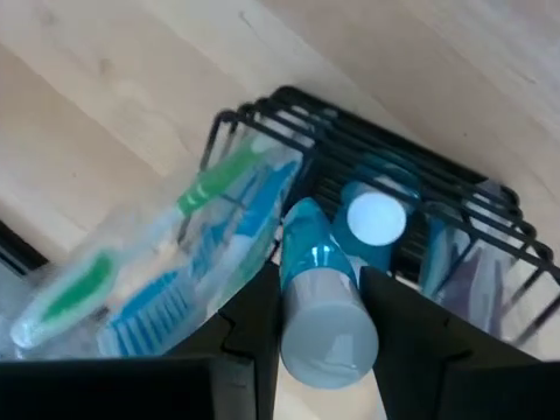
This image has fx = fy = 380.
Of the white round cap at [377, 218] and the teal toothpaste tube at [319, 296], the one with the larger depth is the white round cap.
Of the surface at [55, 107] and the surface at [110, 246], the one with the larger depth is the surface at [55, 107].
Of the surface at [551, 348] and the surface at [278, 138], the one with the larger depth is the surface at [551, 348].
